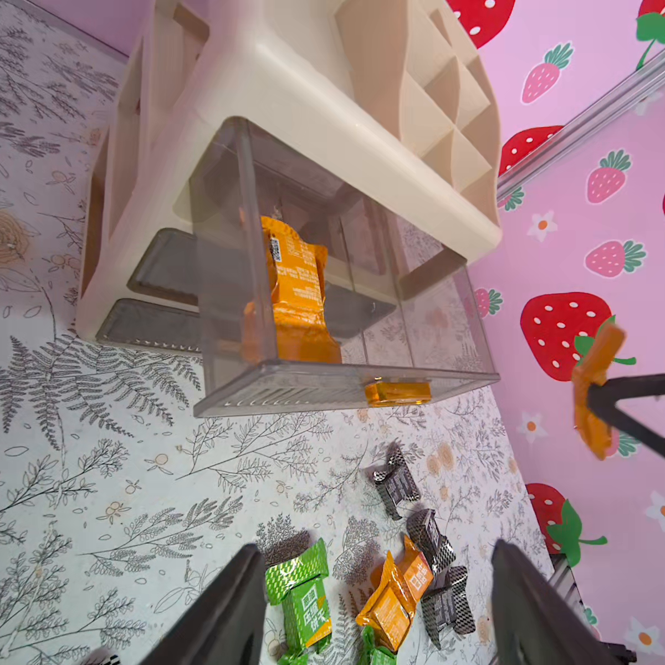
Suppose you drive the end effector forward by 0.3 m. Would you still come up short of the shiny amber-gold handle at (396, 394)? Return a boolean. False
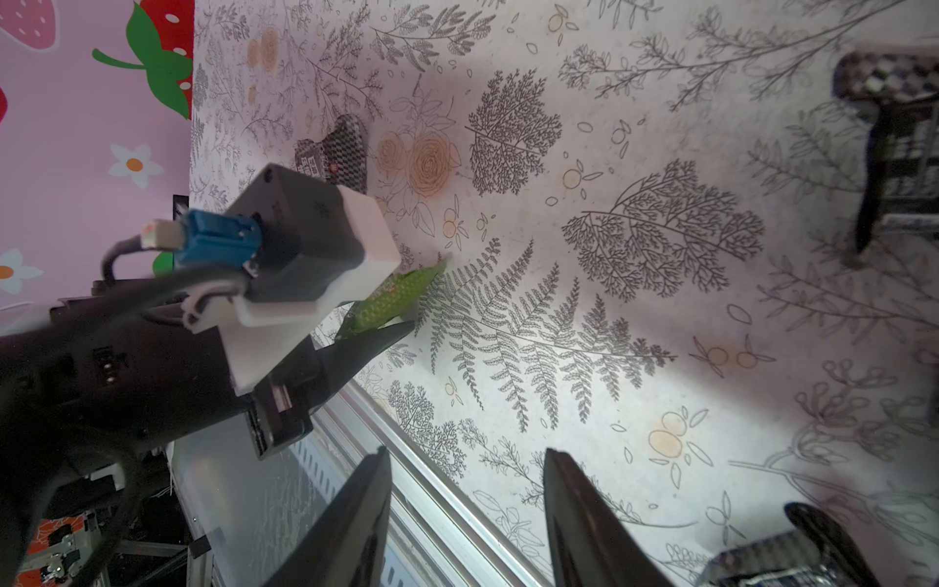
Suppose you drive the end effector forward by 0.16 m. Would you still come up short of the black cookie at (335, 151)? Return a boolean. True
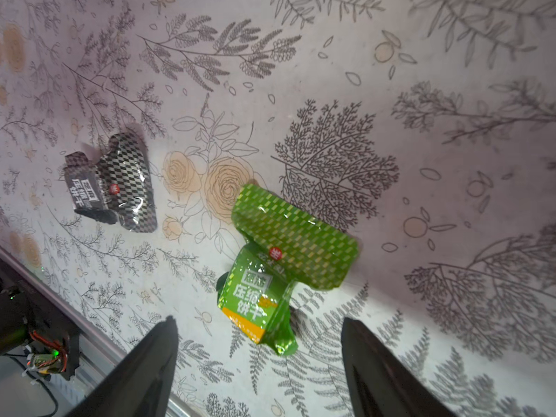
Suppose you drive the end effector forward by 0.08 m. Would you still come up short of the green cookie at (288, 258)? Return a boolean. False
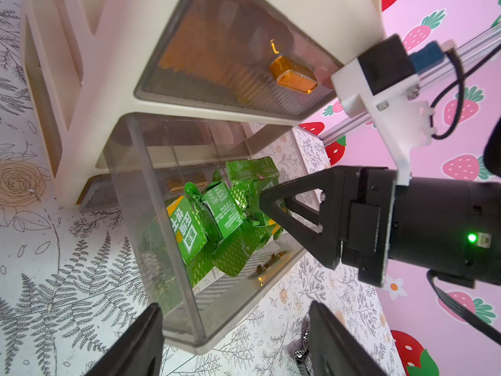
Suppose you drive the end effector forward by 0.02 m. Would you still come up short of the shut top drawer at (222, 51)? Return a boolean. True
